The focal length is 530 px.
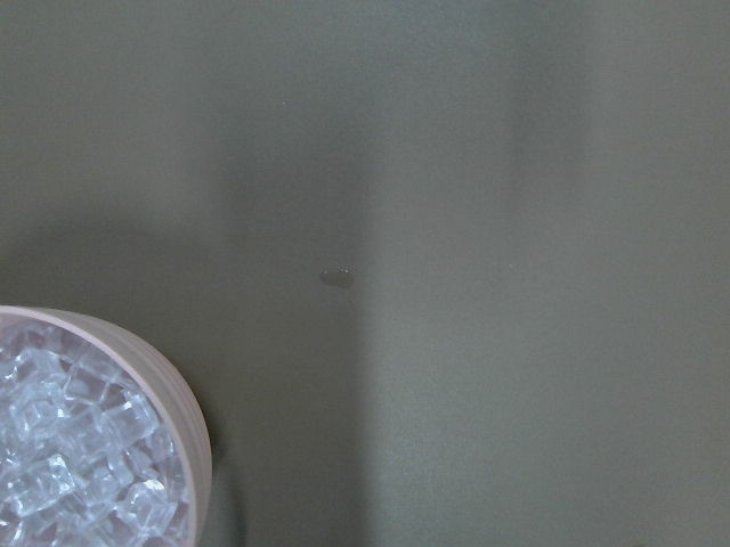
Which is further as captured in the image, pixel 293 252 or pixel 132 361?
pixel 293 252

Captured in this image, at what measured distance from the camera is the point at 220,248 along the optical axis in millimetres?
346

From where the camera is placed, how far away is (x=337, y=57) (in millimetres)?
328

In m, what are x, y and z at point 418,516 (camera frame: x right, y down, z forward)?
(0.034, 0.161, 0.347)

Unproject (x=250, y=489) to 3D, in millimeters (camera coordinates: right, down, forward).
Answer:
(-79, 148, 358)

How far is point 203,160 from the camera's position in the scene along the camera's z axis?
13.47 inches

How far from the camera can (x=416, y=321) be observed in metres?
0.337

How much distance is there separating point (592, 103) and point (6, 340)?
0.374 metres

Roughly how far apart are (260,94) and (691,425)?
34.0 centimetres

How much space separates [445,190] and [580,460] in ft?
0.626

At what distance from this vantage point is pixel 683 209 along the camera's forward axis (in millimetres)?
315

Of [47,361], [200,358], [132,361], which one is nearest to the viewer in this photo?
[132,361]

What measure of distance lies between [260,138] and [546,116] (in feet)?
0.583

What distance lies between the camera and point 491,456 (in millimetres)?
339

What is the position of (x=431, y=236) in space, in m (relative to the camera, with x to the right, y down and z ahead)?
(0.041, -0.022, 0.331)

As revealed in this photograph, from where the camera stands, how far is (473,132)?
0.324 metres

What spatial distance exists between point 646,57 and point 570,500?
0.276 m

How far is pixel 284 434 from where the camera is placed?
352mm

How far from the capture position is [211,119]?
33.9cm

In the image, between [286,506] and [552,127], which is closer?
[552,127]

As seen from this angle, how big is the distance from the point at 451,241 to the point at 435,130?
0.227ft

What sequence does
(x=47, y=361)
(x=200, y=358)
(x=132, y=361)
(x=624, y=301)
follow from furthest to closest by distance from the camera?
(x=200, y=358) → (x=624, y=301) → (x=47, y=361) → (x=132, y=361)

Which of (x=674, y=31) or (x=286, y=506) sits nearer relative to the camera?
(x=674, y=31)
